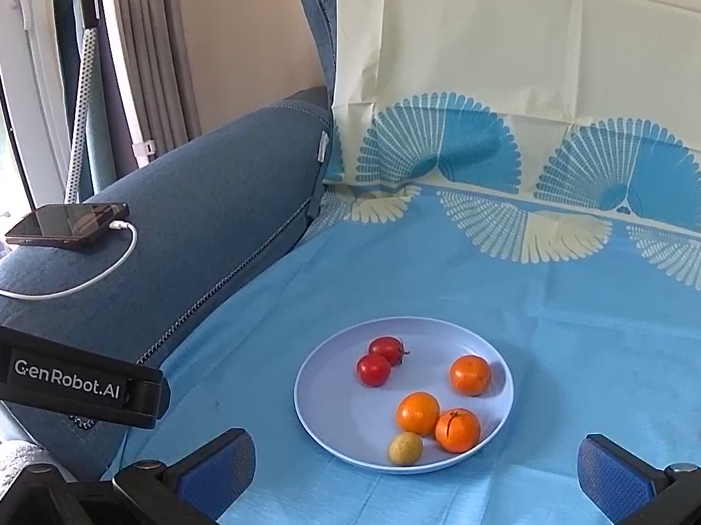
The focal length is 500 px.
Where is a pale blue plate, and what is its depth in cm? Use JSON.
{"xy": [323, 412], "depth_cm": 43.8}
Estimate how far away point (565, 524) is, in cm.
34.4
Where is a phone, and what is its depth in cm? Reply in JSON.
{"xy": [68, 225], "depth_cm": 41.5}
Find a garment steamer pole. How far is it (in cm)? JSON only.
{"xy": [84, 72], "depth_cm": 66.4}
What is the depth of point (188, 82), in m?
1.014
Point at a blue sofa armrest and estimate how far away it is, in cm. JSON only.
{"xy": [210, 220], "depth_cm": 54.4}
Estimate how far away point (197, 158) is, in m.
0.586
